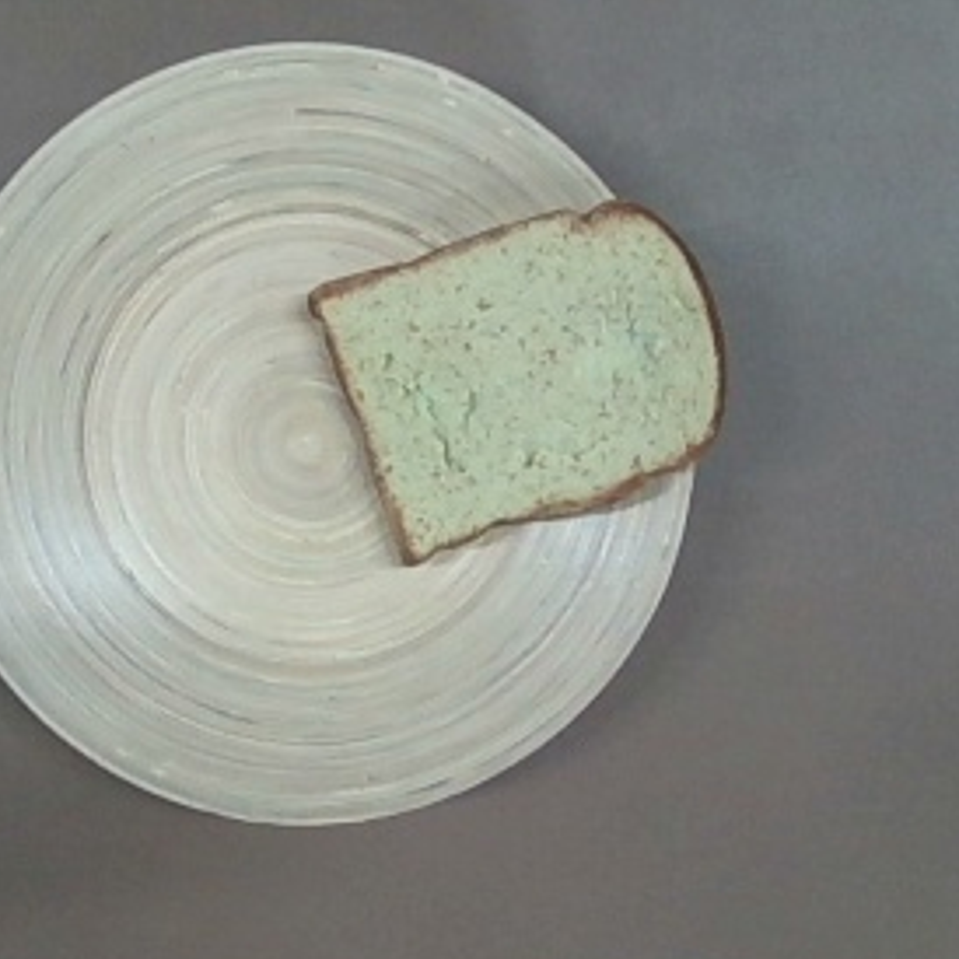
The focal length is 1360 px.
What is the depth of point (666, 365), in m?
0.496
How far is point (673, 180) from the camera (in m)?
0.547
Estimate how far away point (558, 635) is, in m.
0.540
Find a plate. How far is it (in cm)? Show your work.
Position in the image: (159, 572)
Edges: (180, 63), (397, 812)
Apparent size = sqrt((397 - 180)^2 + (812 - 63)^2) = 780 px
Physical size ≈ 30.0 cm
Depth = focal length * physical size / apparent size = 1360 * 30.0 / 780 = 52.3 cm
